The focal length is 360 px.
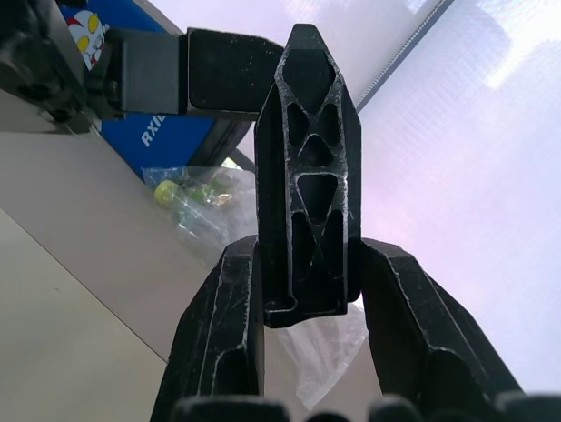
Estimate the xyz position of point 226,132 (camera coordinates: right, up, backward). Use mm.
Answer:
(-76, 111, -505)

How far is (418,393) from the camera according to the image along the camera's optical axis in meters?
0.06

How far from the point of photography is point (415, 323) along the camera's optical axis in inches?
2.49

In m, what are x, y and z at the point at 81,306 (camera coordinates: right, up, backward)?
(-0.174, -0.083, -0.311)

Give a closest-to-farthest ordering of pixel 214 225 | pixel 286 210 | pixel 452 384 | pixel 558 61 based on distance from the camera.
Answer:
pixel 452 384, pixel 286 210, pixel 214 225, pixel 558 61

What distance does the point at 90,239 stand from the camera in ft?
1.23

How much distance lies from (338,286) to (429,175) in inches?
29.38

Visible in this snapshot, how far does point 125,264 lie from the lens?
0.38 meters

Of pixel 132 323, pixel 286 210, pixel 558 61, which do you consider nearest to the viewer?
pixel 286 210

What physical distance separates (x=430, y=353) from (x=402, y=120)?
0.77m

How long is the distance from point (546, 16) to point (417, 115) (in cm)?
29.4

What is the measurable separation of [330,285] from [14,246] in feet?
1.09

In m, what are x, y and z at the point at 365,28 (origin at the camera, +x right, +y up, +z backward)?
(0.184, 0.393, -0.758)

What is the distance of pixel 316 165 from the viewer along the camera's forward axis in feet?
0.30

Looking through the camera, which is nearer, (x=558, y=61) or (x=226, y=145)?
(x=226, y=145)

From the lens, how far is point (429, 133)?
29.67 inches

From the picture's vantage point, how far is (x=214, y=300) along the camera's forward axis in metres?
0.07

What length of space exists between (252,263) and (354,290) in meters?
0.03

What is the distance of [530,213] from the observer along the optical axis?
72.8 cm

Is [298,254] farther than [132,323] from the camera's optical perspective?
No

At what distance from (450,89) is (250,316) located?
0.81m

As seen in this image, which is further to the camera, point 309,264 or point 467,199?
point 467,199

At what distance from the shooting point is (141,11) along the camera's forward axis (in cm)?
49.5
